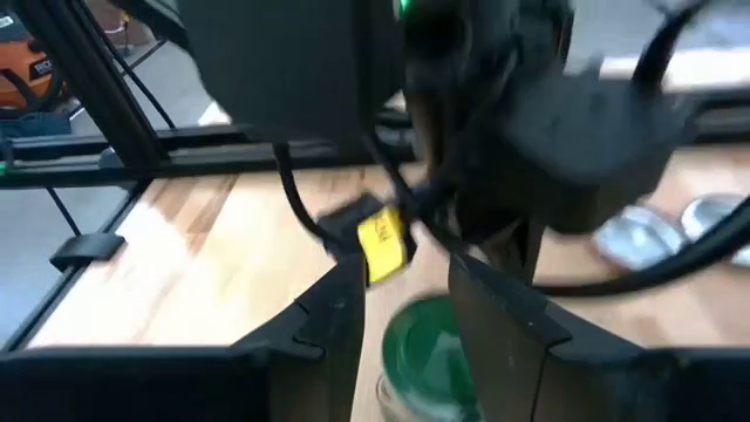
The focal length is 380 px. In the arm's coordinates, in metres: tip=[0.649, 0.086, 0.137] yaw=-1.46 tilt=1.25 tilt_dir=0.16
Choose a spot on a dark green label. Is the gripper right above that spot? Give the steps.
Dark green label: at (430, 353)
Where the gripper would land: (415, 327)
Gap right in the picture ≈ 0.004 m
Gap up in the picture ≈ -0.009 m
Picture right, in the arm's axes = (cos(yaw), sin(yaw)) = (cos(-1.46), sin(-1.46)) = (0.111, -0.994)
Picture up, in the arm's axes = (-sin(yaw), cos(yaw)) = (0.994, 0.111)
Move = gap right · picture right + gap up · picture up = 0.004 · (0.111, -0.994) + (-0.009) · (0.994, 0.111) = (-0.009, -0.005) m
Goal = tip + move = (0.649, 0.086) + (-0.009, -0.005) = (0.640, 0.081) m
Length of the move = √((-0.009)² + (-0.005)²) = 0.010 m
Lined up (within 0.02 m)? 0.010 < 0.02, so yes
